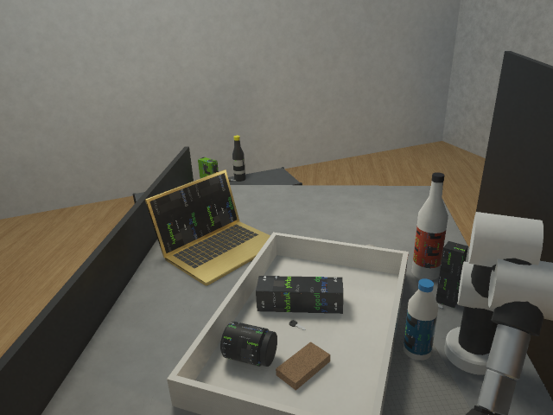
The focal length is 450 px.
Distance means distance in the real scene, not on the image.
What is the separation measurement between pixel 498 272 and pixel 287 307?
55.7 centimetres

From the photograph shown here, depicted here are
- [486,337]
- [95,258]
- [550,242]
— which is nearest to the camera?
[486,337]

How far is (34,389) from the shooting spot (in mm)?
874

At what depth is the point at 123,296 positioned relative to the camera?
1230 millimetres

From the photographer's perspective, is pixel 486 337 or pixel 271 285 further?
pixel 271 285

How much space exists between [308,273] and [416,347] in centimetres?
40.0

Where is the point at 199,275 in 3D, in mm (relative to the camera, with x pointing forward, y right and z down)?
(1289, -222, 195)

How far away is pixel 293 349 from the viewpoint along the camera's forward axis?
102.4cm

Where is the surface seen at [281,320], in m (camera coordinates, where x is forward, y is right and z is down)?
(1.115, 0.012, 0.281)

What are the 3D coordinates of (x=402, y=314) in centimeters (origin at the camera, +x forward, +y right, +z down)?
(112.3, 31.5, 26.8)

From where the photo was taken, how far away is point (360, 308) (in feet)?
3.759

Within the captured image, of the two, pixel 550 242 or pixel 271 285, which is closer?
pixel 271 285

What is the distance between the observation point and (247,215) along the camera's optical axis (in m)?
1.642

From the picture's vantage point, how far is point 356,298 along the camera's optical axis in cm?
118.1

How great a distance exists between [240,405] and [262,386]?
0.112 metres

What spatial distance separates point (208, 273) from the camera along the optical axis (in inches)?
50.99

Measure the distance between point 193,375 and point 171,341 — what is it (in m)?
0.150

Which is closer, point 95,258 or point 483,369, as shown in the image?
point 483,369

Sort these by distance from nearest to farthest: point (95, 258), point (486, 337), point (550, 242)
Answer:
point (486, 337) → point (95, 258) → point (550, 242)

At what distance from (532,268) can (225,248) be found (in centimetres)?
91.0

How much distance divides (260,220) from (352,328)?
63.0cm

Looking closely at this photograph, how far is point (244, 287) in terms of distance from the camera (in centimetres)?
116.5

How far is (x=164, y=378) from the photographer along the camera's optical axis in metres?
0.967
